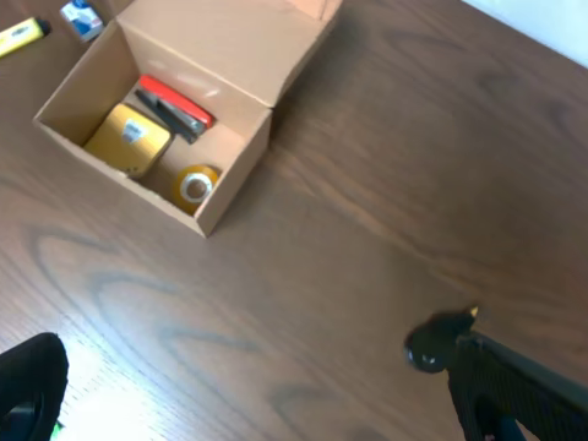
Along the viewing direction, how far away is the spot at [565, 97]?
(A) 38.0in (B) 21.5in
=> B
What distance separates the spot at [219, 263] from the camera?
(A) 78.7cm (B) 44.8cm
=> B
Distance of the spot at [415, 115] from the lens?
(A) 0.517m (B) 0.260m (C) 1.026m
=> A
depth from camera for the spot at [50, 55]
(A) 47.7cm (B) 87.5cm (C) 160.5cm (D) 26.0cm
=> A
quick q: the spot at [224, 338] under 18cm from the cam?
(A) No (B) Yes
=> A
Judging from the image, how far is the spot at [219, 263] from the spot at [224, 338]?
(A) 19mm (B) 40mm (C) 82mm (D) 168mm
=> C
